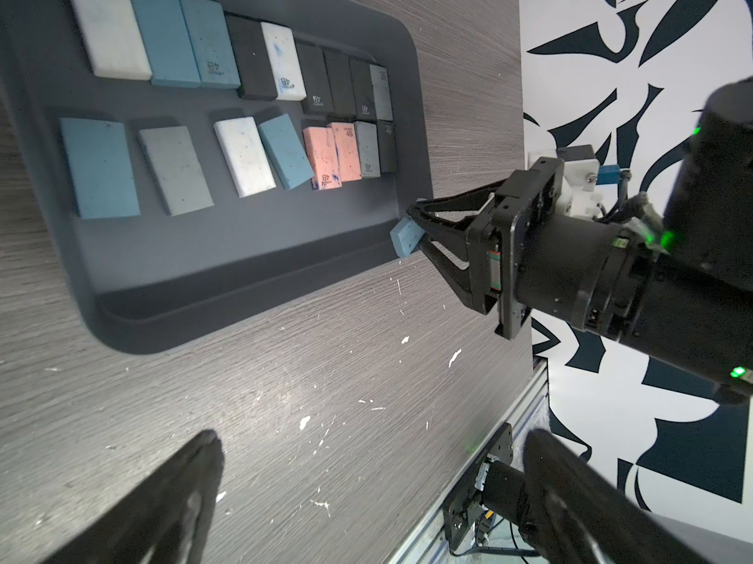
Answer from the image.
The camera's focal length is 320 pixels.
<question>left or right: which way must the pink eraser near (319, 136) be moved to line up with the gripper?</question>
<answer>right</answer>
<question>For the pink eraser near (319, 136) to reach the location of the blue eraser near (96, 149), what distances along the camera's left/right, up/down and forward/back are needed?</question>
<answer>102 millimetres to the left, 41 millimetres down, 87 millimetres back</answer>
